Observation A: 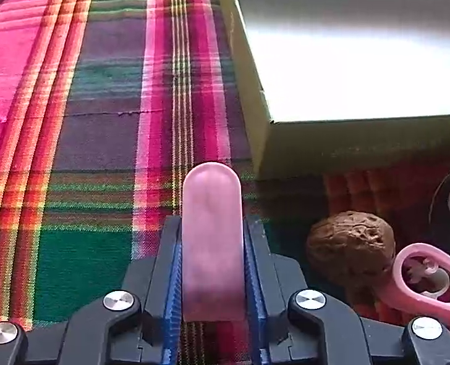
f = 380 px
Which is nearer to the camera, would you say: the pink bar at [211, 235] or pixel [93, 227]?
the pink bar at [211, 235]
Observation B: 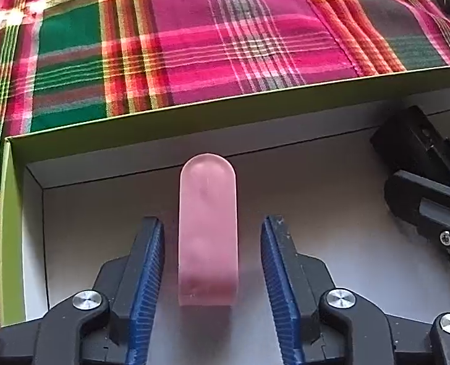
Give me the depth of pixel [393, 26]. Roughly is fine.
~0.21 meters
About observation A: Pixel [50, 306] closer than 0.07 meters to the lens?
no
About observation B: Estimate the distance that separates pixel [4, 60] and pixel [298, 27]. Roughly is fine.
~0.16 meters
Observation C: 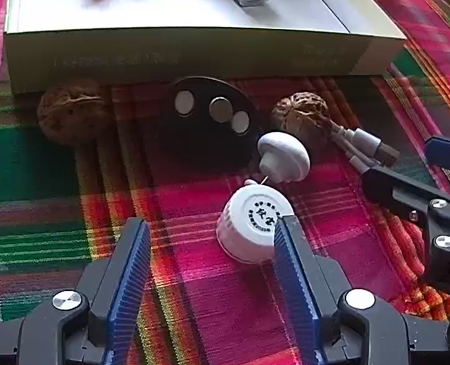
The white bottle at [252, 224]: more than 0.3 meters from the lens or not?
no
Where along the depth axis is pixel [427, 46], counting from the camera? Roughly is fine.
~0.31 meters
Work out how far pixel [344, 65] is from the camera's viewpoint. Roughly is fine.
~0.22 meters
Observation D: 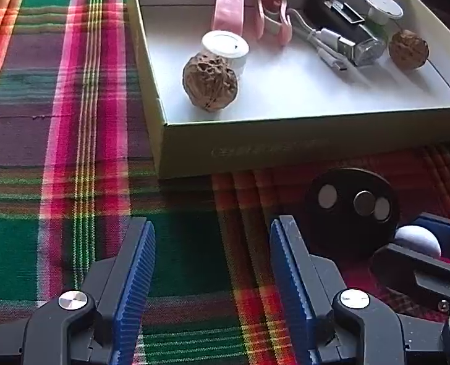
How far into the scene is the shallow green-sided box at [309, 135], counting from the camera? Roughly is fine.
~0.16 meters
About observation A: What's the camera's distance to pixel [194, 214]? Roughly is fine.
~0.11 meters
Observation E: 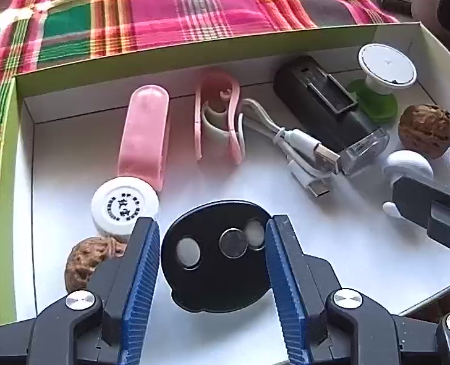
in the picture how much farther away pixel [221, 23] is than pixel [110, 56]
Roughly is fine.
~0.08 meters
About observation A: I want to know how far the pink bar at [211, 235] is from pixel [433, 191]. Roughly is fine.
~0.11 meters
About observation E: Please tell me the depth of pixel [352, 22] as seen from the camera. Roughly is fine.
~0.26 meters
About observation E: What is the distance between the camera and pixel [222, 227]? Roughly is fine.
~0.13 meters
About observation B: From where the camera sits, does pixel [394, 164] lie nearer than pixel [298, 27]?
yes
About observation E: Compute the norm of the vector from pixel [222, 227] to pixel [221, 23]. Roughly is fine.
~0.17 meters
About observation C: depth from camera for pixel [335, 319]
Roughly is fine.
~0.08 meters
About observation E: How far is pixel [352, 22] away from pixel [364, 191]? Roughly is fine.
~0.15 meters
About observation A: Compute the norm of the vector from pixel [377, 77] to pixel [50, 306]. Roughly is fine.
~0.18 meters
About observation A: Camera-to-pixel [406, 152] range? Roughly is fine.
~0.14 meters
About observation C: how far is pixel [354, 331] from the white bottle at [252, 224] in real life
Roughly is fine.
~0.07 meters
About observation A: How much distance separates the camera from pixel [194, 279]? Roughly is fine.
~0.10 meters
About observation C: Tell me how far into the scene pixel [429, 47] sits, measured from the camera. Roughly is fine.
~0.31 meters
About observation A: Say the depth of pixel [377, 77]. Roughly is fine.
~0.18 meters
